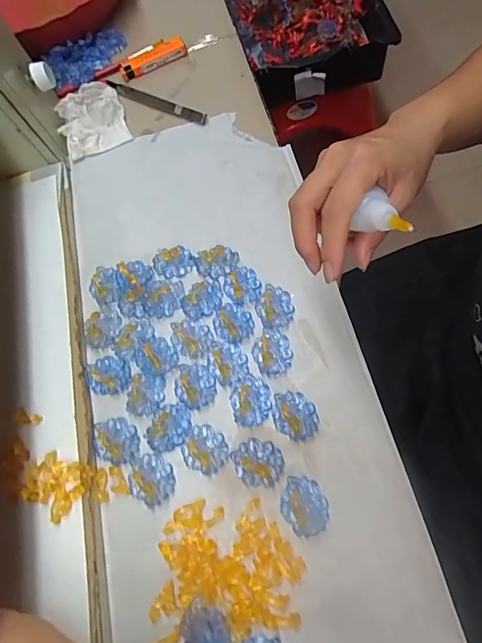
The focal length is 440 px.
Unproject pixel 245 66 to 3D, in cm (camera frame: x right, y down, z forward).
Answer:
(0.6, -28.4, 46.5)

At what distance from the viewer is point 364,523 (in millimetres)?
308

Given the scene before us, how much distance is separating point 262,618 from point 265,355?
0.170m

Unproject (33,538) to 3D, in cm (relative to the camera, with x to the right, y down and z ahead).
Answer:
(-14.1, 14.8, 33.5)

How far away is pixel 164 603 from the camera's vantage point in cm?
31.6

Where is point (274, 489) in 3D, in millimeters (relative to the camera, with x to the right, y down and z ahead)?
(26, 118, 327)

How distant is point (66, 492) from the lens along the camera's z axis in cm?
33.4

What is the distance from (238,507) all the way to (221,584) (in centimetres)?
4.7

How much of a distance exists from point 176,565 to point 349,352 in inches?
7.53

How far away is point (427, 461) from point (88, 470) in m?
0.300

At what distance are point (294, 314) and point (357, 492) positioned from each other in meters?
0.140

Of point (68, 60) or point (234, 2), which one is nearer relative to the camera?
point (68, 60)

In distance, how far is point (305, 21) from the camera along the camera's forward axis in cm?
71.2

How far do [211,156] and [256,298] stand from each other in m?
0.163

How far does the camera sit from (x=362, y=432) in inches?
12.86

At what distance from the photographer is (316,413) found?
1.107ft

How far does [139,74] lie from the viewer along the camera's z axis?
0.496 metres

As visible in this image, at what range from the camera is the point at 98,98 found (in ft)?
1.575

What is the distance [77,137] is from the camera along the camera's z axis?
0.459 m

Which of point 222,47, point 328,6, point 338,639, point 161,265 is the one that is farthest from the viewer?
point 328,6

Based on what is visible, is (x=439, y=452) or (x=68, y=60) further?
(x=68, y=60)

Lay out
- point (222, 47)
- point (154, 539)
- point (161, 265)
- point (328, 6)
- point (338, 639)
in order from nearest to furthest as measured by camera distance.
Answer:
point (338, 639), point (154, 539), point (161, 265), point (222, 47), point (328, 6)

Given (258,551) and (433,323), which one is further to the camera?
(433,323)
